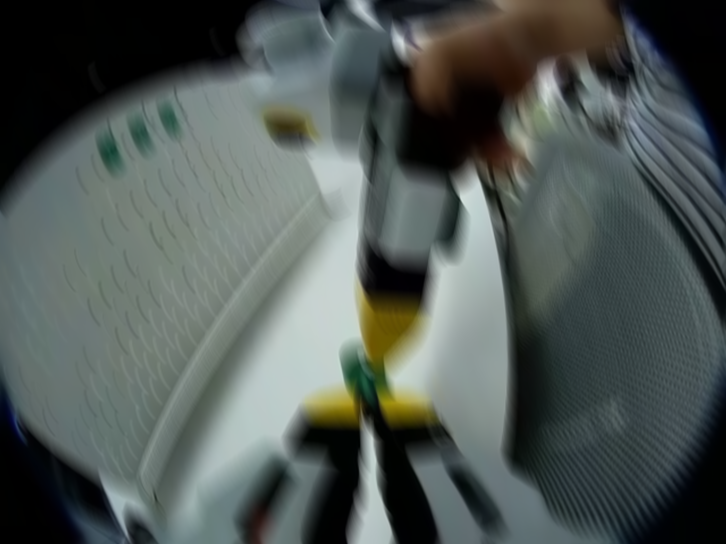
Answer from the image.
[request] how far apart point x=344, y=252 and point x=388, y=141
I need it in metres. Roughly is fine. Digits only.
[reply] 0.30
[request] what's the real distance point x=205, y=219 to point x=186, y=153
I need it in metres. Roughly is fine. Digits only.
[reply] 0.11
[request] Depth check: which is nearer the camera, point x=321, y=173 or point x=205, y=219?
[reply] point x=205, y=219
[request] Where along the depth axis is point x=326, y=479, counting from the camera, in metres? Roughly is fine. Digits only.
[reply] 0.04
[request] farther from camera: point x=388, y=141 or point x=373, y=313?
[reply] point x=373, y=313
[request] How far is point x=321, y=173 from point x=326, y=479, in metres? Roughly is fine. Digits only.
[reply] 0.89
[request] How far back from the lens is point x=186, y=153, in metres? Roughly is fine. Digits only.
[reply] 0.23
